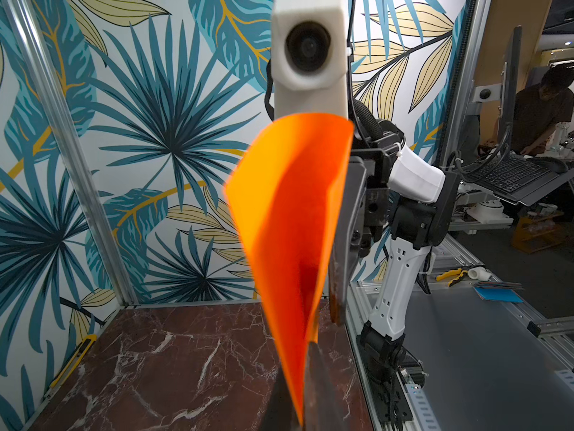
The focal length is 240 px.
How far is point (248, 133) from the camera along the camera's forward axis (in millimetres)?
660

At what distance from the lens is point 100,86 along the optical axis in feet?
2.038

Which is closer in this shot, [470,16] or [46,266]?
[470,16]

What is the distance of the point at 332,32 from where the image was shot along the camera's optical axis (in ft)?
0.339

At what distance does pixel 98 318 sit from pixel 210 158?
0.571m

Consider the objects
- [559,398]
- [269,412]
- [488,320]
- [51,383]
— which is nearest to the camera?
[269,412]

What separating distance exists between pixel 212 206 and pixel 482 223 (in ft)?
4.157

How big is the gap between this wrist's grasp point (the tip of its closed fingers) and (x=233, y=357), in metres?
0.639

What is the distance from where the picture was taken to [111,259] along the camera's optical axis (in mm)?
791

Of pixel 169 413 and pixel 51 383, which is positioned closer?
pixel 169 413

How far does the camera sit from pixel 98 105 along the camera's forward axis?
2.094ft

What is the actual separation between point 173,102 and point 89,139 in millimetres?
254

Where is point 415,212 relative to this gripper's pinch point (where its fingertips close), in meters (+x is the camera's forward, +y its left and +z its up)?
(0.332, -0.230, 0.056)

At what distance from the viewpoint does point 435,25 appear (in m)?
0.569

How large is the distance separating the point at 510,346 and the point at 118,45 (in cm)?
121.8

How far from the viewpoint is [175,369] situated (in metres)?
0.622

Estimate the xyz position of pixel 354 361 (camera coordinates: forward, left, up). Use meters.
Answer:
(0.615, -0.178, -0.352)

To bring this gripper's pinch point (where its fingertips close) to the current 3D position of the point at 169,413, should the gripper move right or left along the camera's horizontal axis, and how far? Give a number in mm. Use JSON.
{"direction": "left", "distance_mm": 257}

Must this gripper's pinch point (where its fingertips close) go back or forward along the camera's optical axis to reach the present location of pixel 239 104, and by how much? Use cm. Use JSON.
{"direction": "forward", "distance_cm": 53.5}

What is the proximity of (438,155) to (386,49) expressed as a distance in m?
0.318

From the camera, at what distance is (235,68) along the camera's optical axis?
0.598 m

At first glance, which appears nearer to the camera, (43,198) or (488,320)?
(43,198)

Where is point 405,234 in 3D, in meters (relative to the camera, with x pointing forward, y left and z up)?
(0.449, -0.227, -0.034)

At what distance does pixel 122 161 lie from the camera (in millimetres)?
695

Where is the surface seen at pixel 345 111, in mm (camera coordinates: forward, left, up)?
(136, -34, 56)

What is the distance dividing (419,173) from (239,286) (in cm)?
69.3

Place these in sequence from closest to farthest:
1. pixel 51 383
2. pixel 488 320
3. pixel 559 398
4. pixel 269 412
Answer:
pixel 269 412 < pixel 559 398 < pixel 51 383 < pixel 488 320
